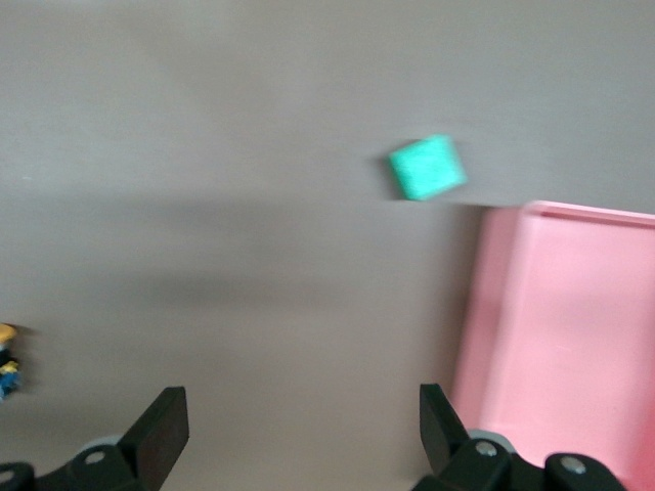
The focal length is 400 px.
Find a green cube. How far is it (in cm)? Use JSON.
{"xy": [426, 166], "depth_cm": 37.3}
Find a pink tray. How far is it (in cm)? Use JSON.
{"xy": [556, 367], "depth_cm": 45.5}
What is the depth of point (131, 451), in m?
0.113
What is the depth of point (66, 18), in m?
0.398
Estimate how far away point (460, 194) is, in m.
0.426
